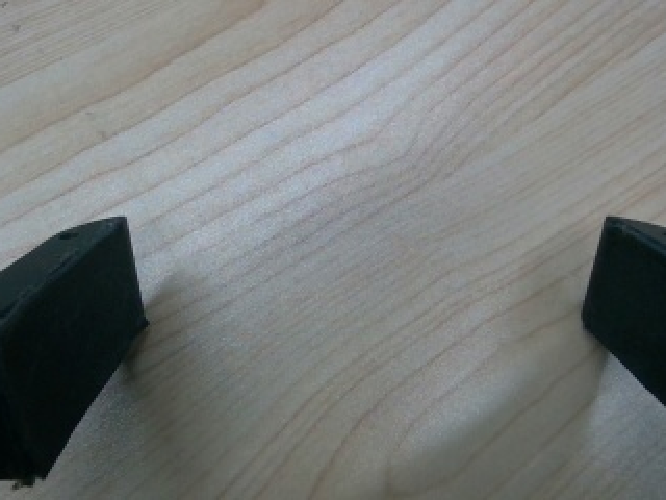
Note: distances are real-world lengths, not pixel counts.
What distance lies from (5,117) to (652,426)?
0.161 metres

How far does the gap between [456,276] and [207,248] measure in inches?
2.18

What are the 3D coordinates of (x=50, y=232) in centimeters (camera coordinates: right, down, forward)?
(-6.3, -0.4, 10.1)

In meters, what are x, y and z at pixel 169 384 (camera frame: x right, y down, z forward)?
(-0.033, 0.027, 0.090)

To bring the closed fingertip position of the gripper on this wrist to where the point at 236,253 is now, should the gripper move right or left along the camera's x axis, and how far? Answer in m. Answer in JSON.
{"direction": "left", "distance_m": 0.027}

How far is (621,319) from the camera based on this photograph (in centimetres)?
7.7

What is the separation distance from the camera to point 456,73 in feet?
0.394

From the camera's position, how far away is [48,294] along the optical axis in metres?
0.060

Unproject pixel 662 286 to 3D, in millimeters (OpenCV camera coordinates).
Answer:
(49, 5, 67)

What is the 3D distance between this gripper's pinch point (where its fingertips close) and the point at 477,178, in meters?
0.032

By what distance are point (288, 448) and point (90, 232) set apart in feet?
0.173

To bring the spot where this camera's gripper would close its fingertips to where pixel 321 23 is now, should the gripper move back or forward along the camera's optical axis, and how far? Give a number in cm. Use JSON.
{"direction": "forward", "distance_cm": 1.8}

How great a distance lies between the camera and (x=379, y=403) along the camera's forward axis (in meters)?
0.089

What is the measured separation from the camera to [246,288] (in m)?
0.098

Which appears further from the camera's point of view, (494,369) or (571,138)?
(571,138)

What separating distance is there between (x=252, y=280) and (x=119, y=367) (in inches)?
1.25

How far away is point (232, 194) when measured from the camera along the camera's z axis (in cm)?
10.6

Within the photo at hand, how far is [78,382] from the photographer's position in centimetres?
6.6

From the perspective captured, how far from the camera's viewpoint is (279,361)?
0.302 ft

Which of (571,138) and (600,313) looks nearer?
(600,313)

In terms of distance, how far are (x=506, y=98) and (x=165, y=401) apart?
108 mm

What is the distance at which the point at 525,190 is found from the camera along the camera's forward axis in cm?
10.7

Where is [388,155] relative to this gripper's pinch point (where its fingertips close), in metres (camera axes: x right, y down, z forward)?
(0.008, -0.019, 0.003)

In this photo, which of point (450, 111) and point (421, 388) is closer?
point (421, 388)

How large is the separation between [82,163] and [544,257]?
11.0 centimetres
